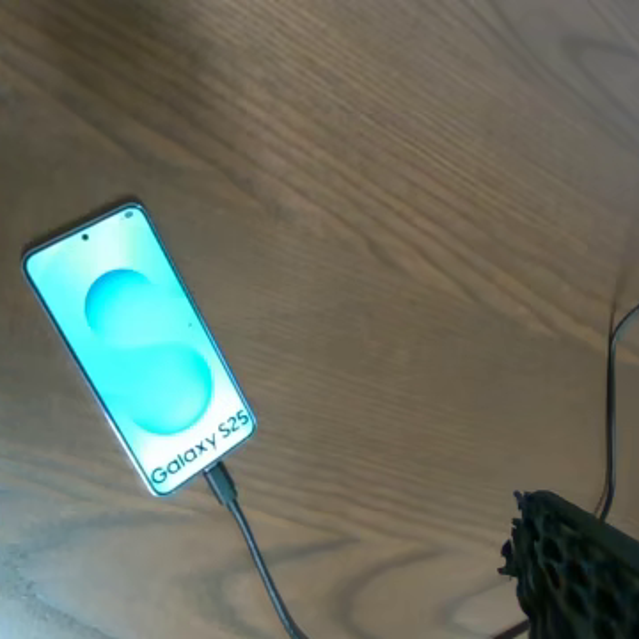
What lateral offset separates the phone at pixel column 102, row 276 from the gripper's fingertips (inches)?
left 3.0

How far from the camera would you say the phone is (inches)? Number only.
11.5

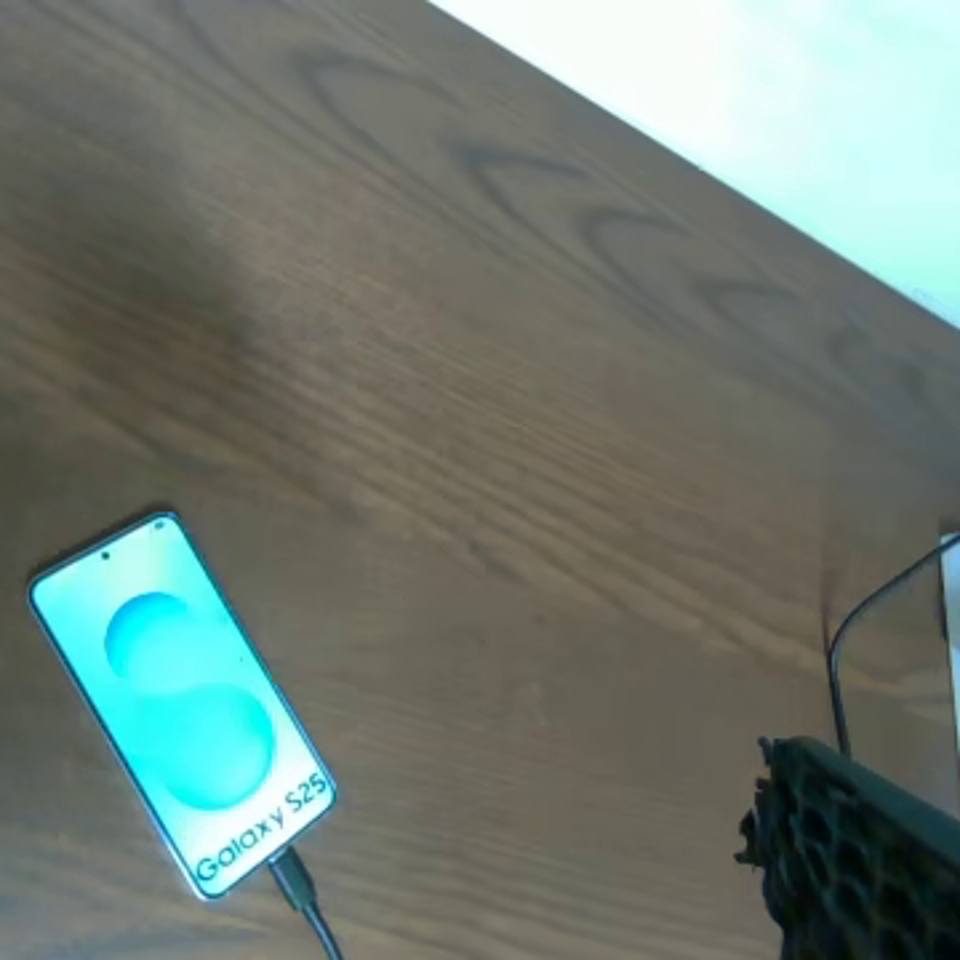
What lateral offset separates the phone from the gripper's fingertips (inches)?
left 2.3

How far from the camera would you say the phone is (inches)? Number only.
13.8

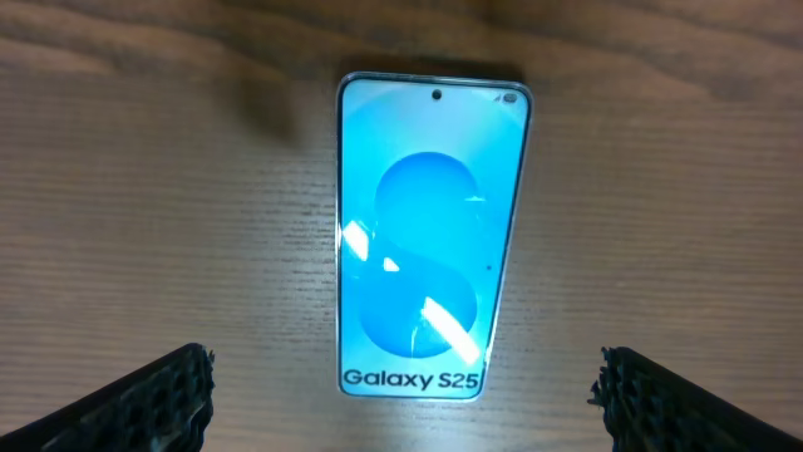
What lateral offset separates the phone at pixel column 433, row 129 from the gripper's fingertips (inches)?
right 0.4

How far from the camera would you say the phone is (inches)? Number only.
5.8

